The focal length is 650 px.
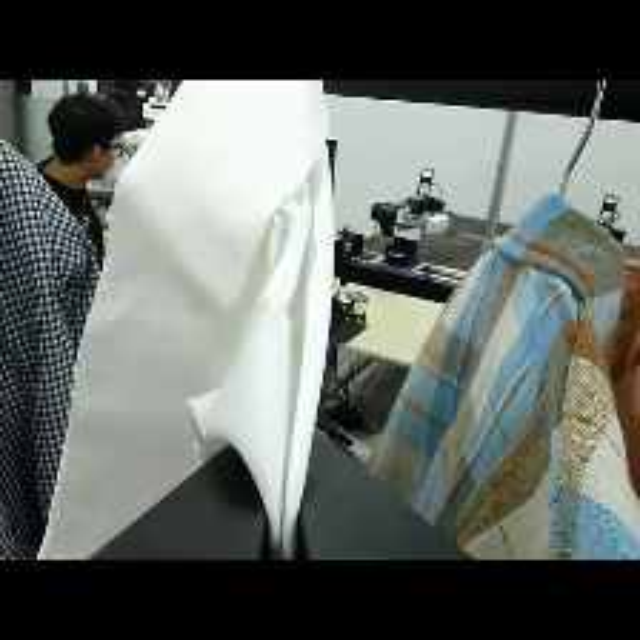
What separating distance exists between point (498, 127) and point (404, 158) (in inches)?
23.88

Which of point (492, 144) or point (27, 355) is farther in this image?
point (492, 144)

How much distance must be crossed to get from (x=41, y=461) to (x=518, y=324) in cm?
67.2

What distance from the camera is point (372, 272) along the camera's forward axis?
3.39m

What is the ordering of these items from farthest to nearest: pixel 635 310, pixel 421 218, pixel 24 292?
pixel 421 218
pixel 24 292
pixel 635 310

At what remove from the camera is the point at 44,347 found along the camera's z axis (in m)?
0.80

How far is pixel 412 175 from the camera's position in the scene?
4.36 metres

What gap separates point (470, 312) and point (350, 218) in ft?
14.09

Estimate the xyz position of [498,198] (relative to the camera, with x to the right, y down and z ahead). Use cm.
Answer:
(140.7, -100.1, 418.4)

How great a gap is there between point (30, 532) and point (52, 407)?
188mm

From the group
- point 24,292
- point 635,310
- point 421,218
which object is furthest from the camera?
point 421,218

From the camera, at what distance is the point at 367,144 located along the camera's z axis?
4.42m

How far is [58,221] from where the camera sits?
2.709 ft

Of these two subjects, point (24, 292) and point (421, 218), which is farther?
point (421, 218)

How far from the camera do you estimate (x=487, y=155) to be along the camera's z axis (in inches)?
164.29

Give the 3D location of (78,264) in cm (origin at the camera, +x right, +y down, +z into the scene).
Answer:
(-25.2, -11.5, 82.9)

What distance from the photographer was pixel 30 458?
830 millimetres

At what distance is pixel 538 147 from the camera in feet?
13.46

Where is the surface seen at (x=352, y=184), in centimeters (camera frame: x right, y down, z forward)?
(51.7, -118.0, 451.5)

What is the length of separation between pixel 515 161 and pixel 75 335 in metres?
3.97

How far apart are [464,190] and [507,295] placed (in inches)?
165.38

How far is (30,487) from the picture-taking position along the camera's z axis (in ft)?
2.77

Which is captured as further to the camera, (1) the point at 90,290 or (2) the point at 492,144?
(2) the point at 492,144
